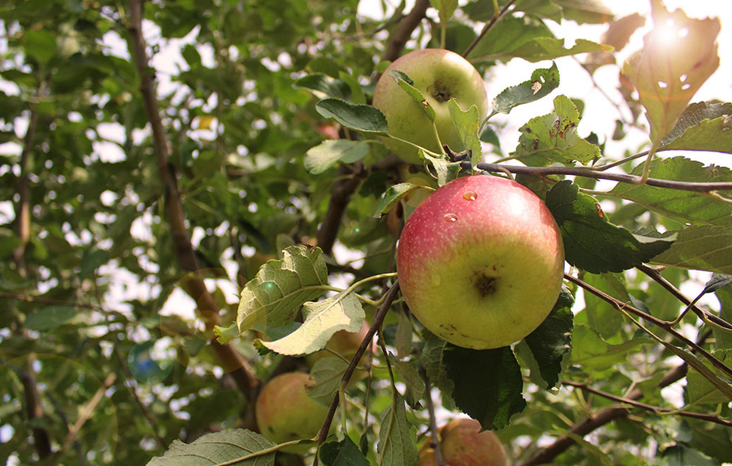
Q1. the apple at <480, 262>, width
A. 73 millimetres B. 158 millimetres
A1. A. 73 millimetres

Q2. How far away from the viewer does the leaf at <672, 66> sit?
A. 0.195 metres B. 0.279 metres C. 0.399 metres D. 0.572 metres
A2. B. 0.279 metres

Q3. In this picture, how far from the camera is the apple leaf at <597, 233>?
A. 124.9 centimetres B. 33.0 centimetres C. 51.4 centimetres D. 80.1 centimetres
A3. B. 33.0 centimetres

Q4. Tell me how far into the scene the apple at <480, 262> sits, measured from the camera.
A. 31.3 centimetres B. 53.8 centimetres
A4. A. 31.3 centimetres

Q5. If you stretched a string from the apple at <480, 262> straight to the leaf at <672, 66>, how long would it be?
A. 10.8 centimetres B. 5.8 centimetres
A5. A. 10.8 centimetres

